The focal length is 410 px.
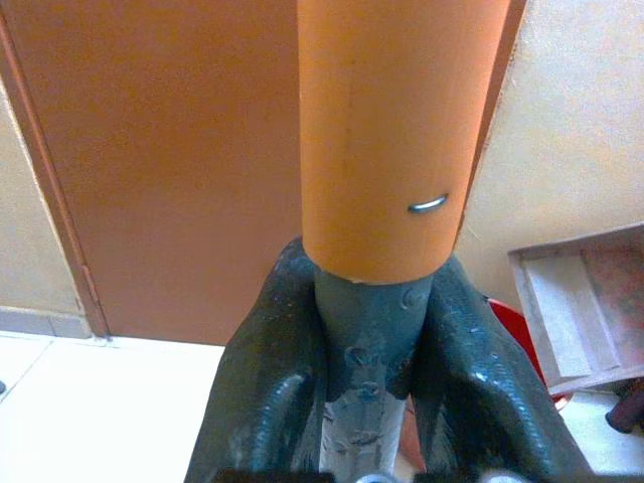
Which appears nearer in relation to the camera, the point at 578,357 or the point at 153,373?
the point at 578,357

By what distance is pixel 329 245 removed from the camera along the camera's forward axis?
60mm

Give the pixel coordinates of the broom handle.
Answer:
(374, 142)

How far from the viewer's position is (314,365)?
62 millimetres

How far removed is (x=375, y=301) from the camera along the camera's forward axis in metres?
0.063

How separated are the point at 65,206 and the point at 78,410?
0.447 metres

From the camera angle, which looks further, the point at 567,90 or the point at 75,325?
the point at 75,325

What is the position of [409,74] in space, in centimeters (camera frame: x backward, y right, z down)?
(-5.6, 1.2, -2.3)

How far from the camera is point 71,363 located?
3.239 feet

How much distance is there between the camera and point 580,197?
786mm

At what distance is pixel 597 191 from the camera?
77.7 centimetres

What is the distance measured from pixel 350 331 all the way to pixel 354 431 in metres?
0.032

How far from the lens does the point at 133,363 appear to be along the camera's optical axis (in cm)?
99.6

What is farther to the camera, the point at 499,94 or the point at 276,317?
the point at 499,94

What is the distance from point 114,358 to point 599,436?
1.133 metres

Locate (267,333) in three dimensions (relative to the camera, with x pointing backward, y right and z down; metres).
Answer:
(-0.064, -0.009, 0.014)

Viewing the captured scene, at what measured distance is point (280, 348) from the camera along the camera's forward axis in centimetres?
6.1

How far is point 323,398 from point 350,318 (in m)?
0.018
